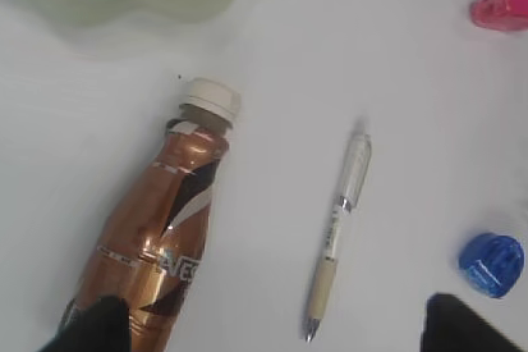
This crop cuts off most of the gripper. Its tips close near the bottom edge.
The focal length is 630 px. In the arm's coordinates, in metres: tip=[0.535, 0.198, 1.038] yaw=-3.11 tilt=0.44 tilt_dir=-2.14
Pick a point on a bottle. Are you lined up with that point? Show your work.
Bottle: at (155, 242)
Going straight down, the gripper lands at: (164, 232)
Gap right in the picture ≈ -0.004 m
Gap up in the picture ≈ -0.005 m
Picture right, in the arm's axes = (cos(yaw), sin(yaw)) = (cos(-3.11), sin(-3.11)) = (-1.000, -0.032)
Picture up, in the arm's axes = (-sin(yaw), cos(yaw)) = (0.032, -1.000)
Move = gap right × picture right + gap up × picture up = -0.004 × (-1.000, -0.032) + (-0.005) × (0.032, -1.000) = (0.004, 0.005) m
Target = tip + move = (0.535, 0.198) + (0.004, 0.005) = (0.539, 0.203) m
Length of the move = √(0.004² + 0.005²) = 0.006 m
Lined up (within 0.02 m)? 0.006 < 0.02, so yes
